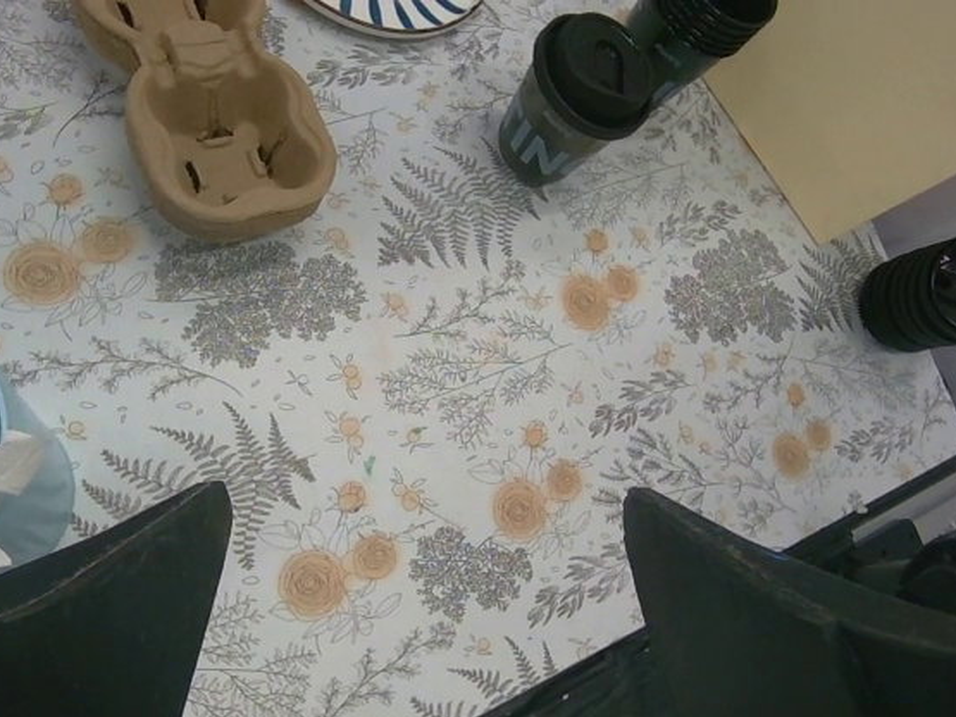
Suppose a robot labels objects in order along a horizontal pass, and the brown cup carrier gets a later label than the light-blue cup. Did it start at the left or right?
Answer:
Left
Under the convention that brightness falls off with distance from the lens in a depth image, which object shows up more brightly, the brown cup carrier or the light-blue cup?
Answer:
The light-blue cup
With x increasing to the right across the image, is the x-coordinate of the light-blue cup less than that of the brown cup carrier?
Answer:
Yes
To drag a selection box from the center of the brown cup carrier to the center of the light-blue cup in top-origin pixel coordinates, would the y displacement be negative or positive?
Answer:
Positive
